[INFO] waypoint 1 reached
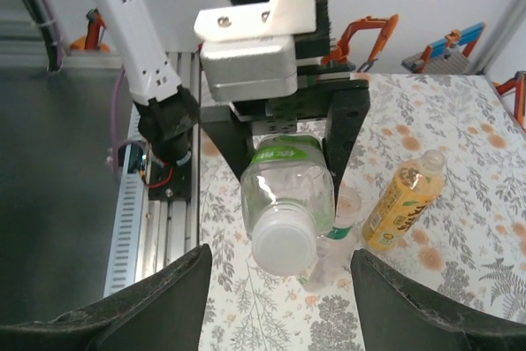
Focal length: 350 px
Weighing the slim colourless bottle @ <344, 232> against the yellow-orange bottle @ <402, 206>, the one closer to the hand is the slim colourless bottle.
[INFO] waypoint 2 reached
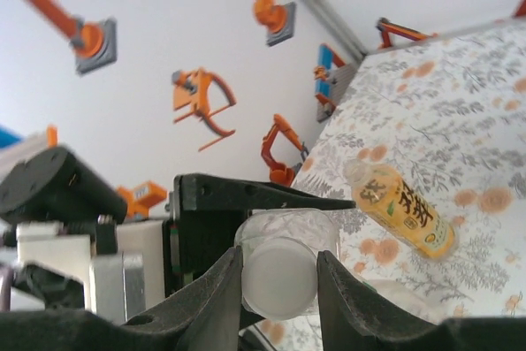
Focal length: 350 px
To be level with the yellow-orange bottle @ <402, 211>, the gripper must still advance 183 mm.
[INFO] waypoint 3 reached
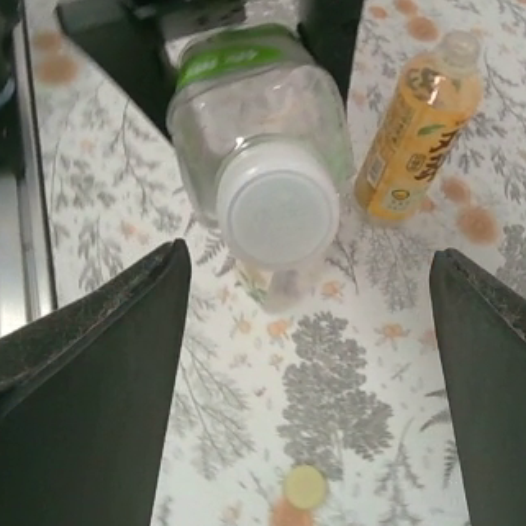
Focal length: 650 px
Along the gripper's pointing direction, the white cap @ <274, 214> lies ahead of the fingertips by 19 mm.
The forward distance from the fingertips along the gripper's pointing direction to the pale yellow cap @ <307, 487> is 47 mm.
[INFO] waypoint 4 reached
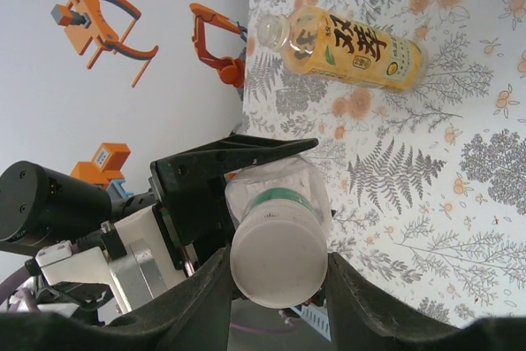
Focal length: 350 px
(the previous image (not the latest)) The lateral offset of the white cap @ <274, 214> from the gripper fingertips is 9 mm to the left.
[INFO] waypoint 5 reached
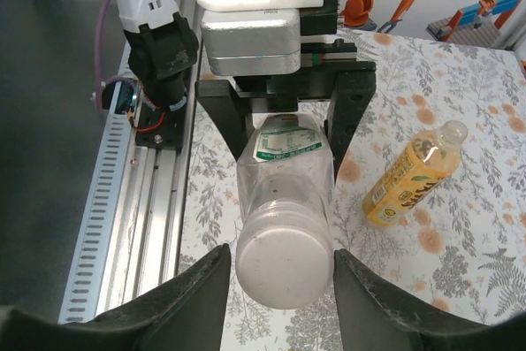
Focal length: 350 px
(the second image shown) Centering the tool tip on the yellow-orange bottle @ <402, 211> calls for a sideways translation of 140 mm to the right.
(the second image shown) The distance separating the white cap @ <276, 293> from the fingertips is 16 mm.
